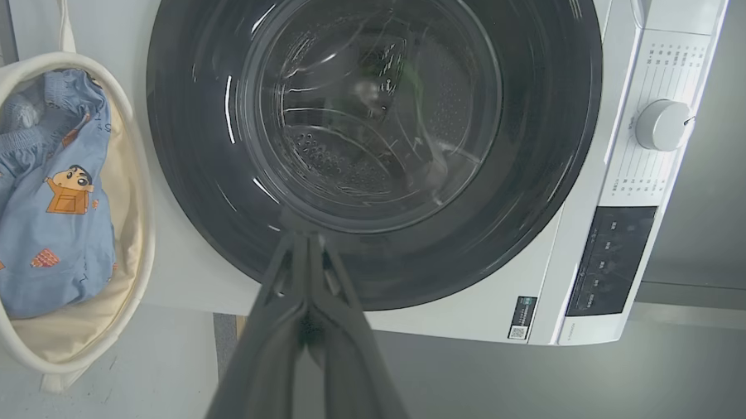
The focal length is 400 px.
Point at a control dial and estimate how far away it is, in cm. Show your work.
Location: (664, 120)
Edge pixels: (636, 120), (686, 129)
Apparent span = √((686 − 636)² + (129 − 120)²) = 51 px
Real span ≈ 5.7 cm
Distance = focal length × real span ÷ apparent span = 400 × 5.7 ÷ 51 = 44.7 cm
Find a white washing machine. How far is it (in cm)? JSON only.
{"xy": [517, 273], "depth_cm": 55.0}
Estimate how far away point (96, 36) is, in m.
0.50
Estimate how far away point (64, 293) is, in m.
0.46
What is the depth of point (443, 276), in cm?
52.8
